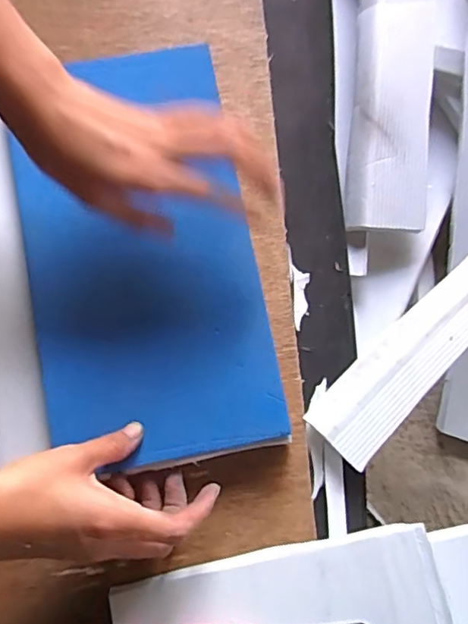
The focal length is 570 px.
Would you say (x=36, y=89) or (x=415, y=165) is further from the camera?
(x=415, y=165)

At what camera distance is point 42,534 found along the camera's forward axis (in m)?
0.29

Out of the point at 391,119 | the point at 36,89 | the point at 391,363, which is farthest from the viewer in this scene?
the point at 391,119

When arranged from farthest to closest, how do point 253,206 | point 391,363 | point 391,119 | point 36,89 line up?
point 391,119, point 391,363, point 253,206, point 36,89

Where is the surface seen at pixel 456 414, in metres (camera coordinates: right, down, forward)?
(0.181, 0.083, 0.463)

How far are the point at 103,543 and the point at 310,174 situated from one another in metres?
0.29

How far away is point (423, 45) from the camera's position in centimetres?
46.0

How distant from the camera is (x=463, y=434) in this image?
459 mm

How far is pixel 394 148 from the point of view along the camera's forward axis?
0.45 meters

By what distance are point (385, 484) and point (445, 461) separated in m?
0.05

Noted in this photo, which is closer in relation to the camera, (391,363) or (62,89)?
(62,89)

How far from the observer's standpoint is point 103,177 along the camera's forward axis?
31.8 cm

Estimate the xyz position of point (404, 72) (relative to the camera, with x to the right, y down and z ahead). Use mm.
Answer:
(140, -196, 457)

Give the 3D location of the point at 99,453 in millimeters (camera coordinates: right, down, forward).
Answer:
(-78, 82, 332)

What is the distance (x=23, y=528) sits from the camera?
0.945ft

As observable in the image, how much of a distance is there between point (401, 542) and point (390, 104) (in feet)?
1.07

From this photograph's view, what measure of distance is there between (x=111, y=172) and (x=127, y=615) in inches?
10.58

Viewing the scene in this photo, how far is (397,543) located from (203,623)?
13.0 centimetres

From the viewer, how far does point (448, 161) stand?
47.4 cm

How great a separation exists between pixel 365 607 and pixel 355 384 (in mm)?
139

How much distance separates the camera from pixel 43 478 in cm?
30.2

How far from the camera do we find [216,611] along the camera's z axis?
1.169 ft

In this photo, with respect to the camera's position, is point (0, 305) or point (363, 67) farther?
point (363, 67)
